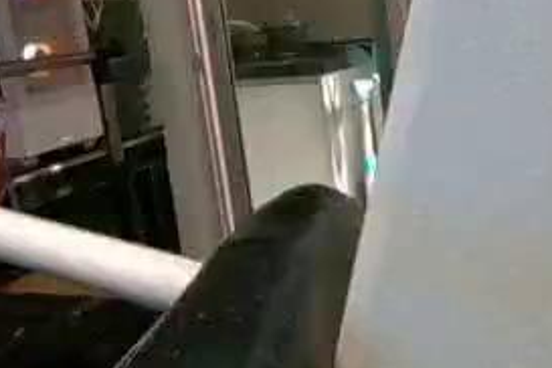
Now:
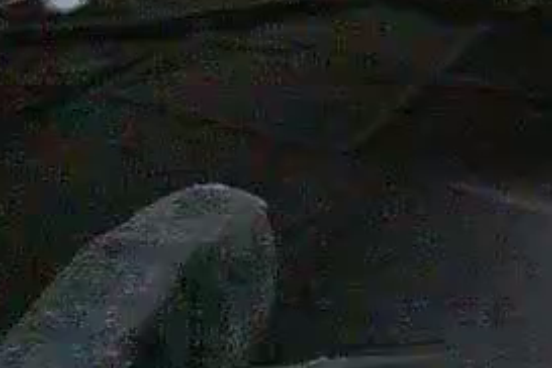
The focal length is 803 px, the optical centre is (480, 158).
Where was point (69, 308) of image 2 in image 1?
on the gripper
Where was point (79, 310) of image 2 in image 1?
on the gripper
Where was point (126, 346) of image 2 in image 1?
on the gripper
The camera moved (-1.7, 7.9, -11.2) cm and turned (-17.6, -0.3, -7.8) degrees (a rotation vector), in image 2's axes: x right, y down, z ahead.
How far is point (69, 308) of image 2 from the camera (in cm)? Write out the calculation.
In image 1: it moves with the camera, so can't triangulate
Depth: about 6.7 cm
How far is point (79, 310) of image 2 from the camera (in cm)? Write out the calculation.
In image 1: it moves with the camera, so can't triangulate
Depth: about 6.7 cm
